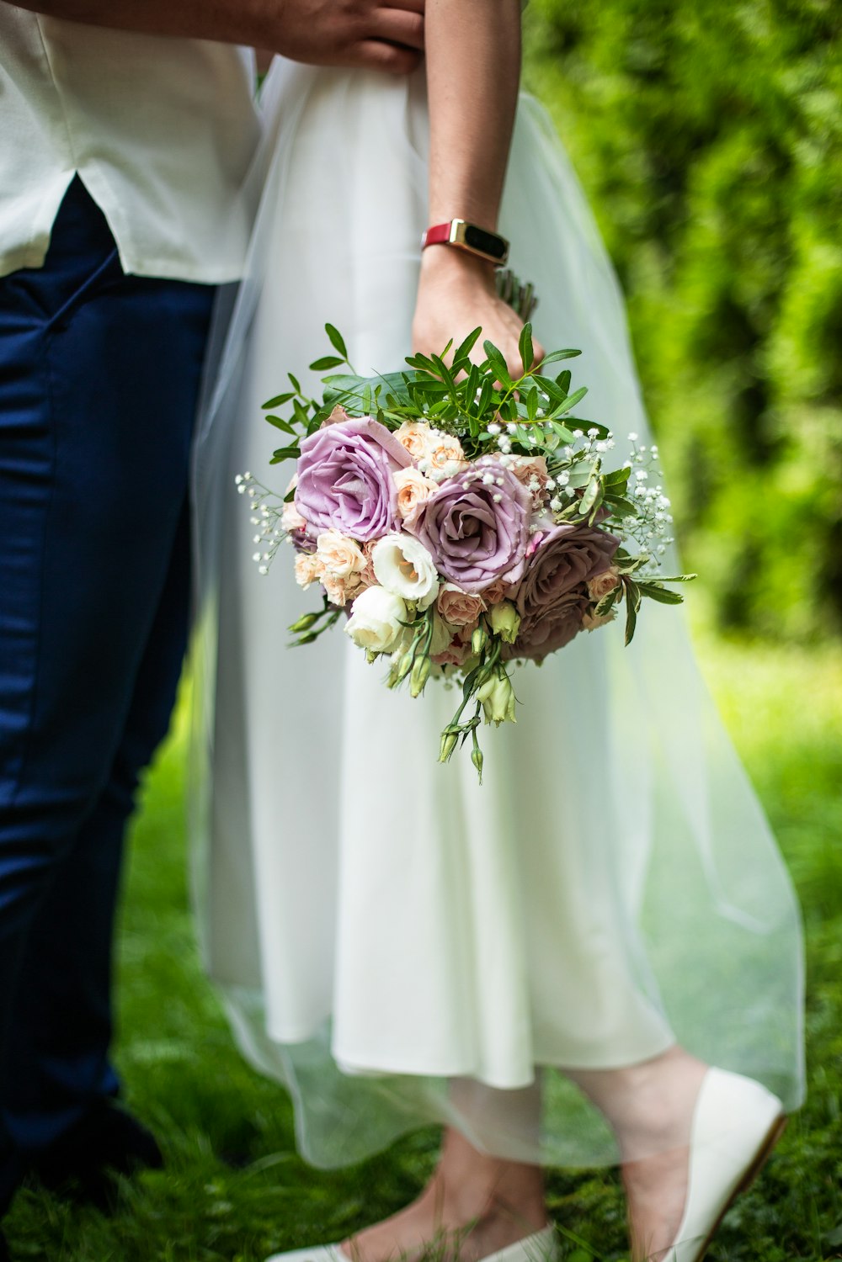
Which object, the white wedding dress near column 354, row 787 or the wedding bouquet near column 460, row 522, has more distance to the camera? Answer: The white wedding dress.
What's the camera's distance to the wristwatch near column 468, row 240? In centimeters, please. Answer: The depth is 112.0 cm.
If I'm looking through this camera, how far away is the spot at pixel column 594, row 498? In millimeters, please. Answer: Around 973 mm.
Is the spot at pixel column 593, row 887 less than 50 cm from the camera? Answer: nope
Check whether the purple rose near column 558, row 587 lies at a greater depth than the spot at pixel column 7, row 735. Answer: nope
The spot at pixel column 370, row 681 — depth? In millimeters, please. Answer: Approximately 1211 mm.
